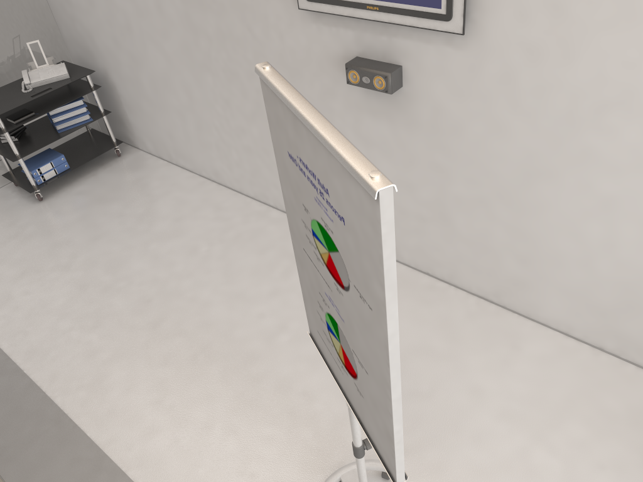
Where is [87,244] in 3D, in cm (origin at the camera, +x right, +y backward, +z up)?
(-186, -443, -3)

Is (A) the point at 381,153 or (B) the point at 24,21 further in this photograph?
(B) the point at 24,21

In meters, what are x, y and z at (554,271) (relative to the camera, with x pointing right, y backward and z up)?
(1.27, -3.03, -0.17)

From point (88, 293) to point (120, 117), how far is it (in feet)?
7.08

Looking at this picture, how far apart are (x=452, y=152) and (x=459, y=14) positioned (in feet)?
2.48

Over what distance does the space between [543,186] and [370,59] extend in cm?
113

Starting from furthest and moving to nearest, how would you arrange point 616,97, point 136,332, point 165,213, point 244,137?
1. point 165,213
2. point 244,137
3. point 136,332
4. point 616,97

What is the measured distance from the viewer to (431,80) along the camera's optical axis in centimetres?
284

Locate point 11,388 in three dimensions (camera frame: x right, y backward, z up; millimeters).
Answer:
(-1889, -3395, -901)

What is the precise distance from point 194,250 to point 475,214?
6.98 feet

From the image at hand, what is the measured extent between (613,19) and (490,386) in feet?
6.16

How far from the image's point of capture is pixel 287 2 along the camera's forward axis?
3.18 meters

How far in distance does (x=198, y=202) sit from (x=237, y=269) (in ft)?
3.23

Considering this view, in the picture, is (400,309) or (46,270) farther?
(46,270)

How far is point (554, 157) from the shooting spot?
2.64 m

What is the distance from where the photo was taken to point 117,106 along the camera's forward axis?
5322 mm

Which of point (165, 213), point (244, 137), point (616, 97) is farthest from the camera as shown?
point (165, 213)

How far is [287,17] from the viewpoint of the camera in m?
3.24

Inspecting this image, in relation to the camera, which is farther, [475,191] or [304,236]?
[475,191]

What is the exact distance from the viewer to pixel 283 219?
4.38m

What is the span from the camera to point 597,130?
2.43 metres

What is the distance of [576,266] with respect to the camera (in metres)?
2.91

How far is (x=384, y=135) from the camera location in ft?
10.7
